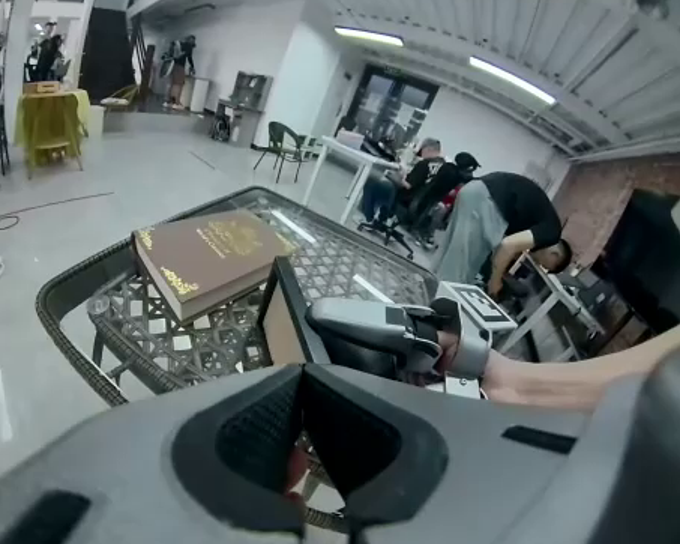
Report the depth value at the surface at (x=458, y=65). (in feet) A rough figure will do. Leave out the unit.

9

Tell me how far into the scene the surface at (x=327, y=66) sits, measured from the camera. (in feet) A rough figure will do. Leave out the unit.

11

Give me the range from the camera to the surface at (x=177, y=154). (in feet) A rough figure will do. Leave out the unit.

7

Measure the surface at (x=177, y=154) to the surface at (x=279, y=383), straight line. (in feet) A rough figure will do. Leave out the unit.

11

Under 20 feet from the camera, the surface at (x=413, y=56)? Yes or no?

yes

Give me the direct distance from the surface at (x=458, y=65) to the surface at (x=327, y=66). (in feet) A rough figure will do. Leave out the unit.

8

Find the distance between the surface at (x=467, y=292) and the surface at (x=413, y=56). (in feet) A rough figure will do. Leave out the unit.

17

Compared with the surface at (x=279, y=383), is the surface at (x=467, y=292) farther from the camera? Yes or no?

yes

